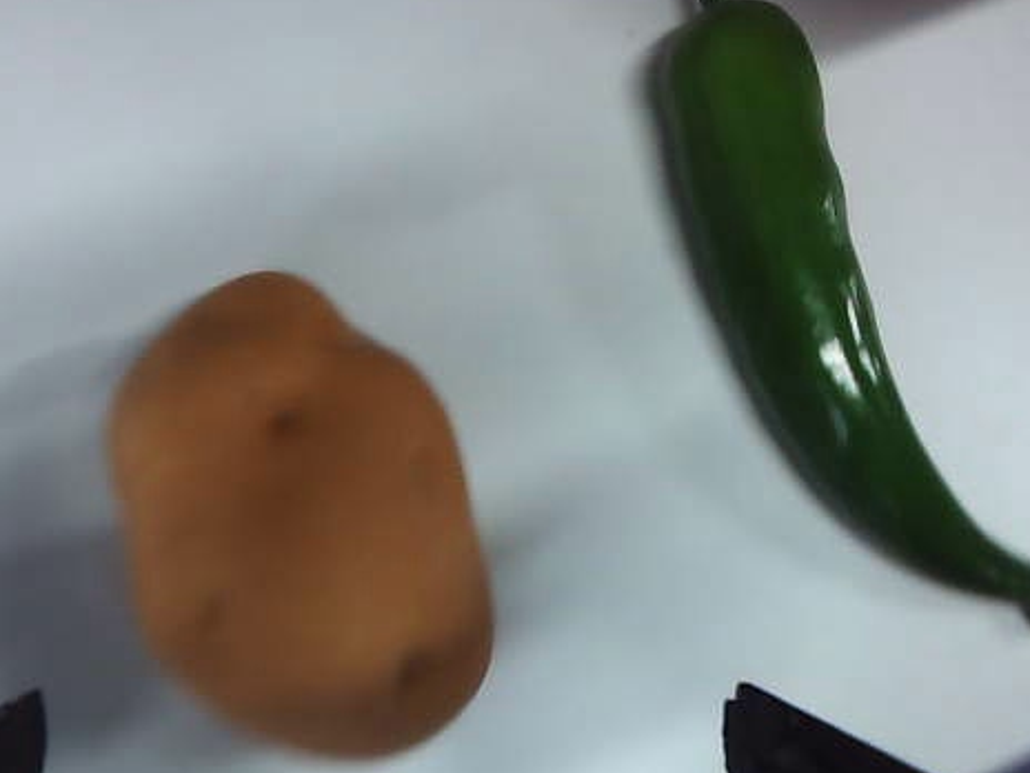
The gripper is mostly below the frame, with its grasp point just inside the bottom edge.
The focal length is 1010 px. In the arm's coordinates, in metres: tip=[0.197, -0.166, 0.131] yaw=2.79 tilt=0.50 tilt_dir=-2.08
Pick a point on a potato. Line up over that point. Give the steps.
Potato: pixel (311, 583)
Going straight down, the gripper lands at: (373, 732)
Offset right in the picture ≈ -0.010 m
Offset up in the picture ≈ 0.024 m
Picture right, in the arm's axes = (cos(yaw), sin(yaw)) = (cos(2.79), sin(2.79)) = (-0.939, 0.344)
Picture up, in the arm's axes = (-sin(yaw), cos(yaw)) = (-0.344, -0.939)
Move = offset right × picture right + offset up × picture up = -0.010 × (-0.939, 0.344) + 0.024 × (-0.344, -0.939) = (0.001, -0.026) m
Target = tip + move = (0.197, -0.166) + (0.001, -0.026) = (0.198, -0.192) m
Length of the move = √(0.001² + (-0.026)²) = 0.026 m
Lined up before the move (within 0.02 m)? 0.026 ≥ 0.02, so no
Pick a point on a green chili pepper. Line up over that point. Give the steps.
Green chili pepper: pixel (740, 89)
Going straight down, the gripper lands at: (373, 732)
Offset right in the picture ≈ 0.082 m
Offset up in the picture ≈ 0.133 m
Picture right, in the arm's axes = (cos(yaw), sin(yaw)) = (cos(2.79), sin(2.79)) = (-0.939, 0.344)
Picture up, in the arm's axes = (-sin(yaw), cos(yaw)) = (-0.344, -0.939)
Move = offset right × picture right + offset up × picture up = 0.082 × (-0.939, 0.344) + 0.133 × (-0.344, -0.939) = (-0.123, -0.097) m
Target = tip + move = (0.197, -0.166) + (-0.123, -0.097) = (0.074, -0.263) m
Length of the move = √((-0.123)² + (-0.097)²) = 0.157 m
Lined up before the move (within 0.02 m)? 0.157 ≥ 0.02, so no
